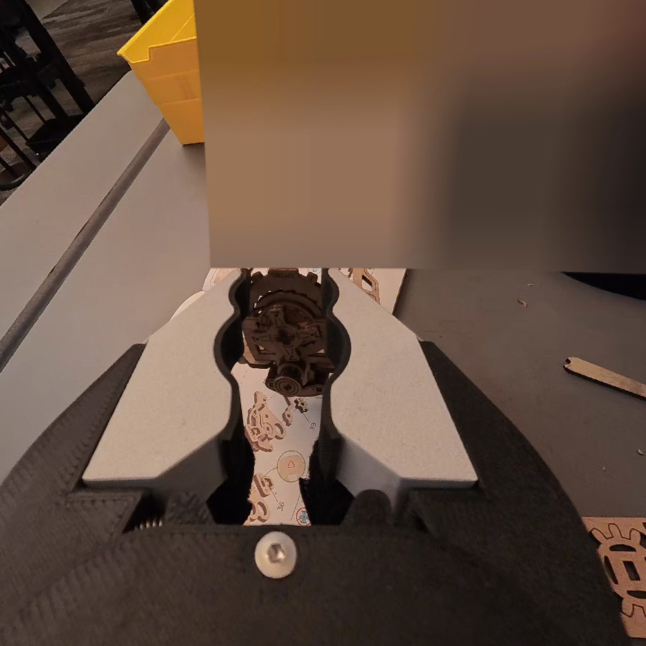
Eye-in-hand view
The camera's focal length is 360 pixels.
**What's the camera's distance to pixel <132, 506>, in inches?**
I'd say 2.3 in.

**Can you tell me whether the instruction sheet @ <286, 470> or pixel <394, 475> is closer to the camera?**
It's pixel <394, 475>.

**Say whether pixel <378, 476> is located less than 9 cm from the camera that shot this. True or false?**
True.

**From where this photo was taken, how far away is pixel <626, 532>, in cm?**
Roughly 16.0 cm.

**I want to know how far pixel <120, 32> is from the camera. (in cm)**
Pixel <120, 32> sits about 317.4 cm away.

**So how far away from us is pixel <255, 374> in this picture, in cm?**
21.8 cm, roughly.

